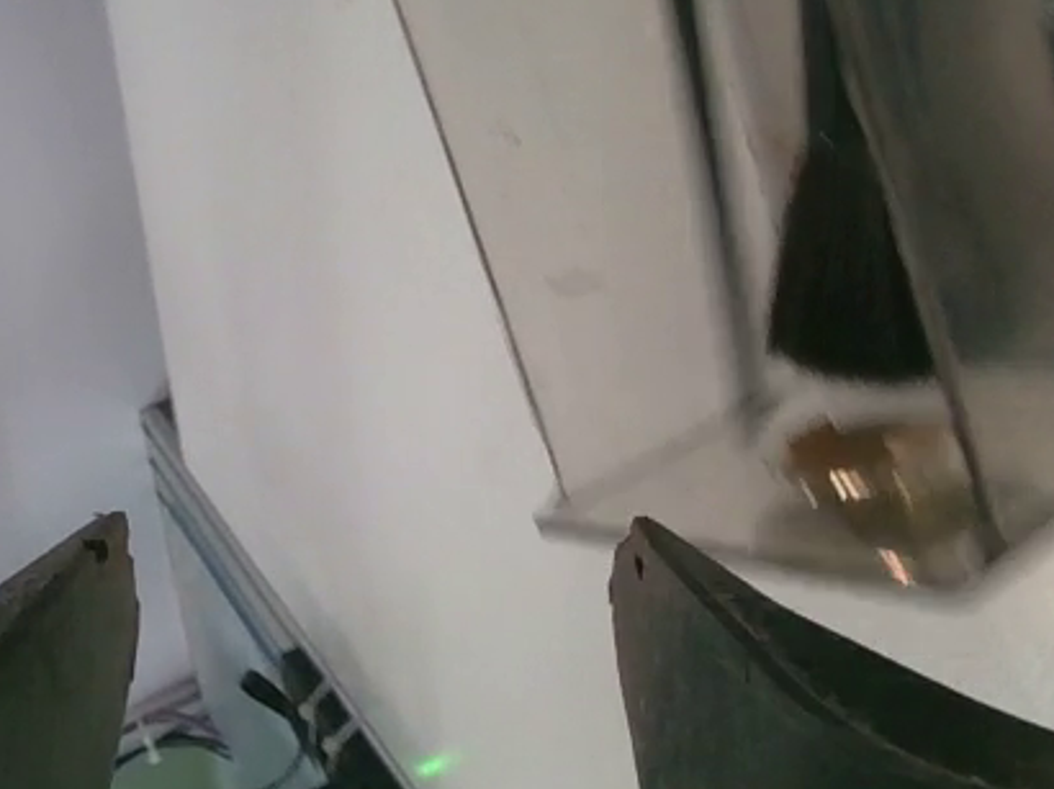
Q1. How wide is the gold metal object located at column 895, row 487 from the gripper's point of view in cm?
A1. 2.2 centimetres

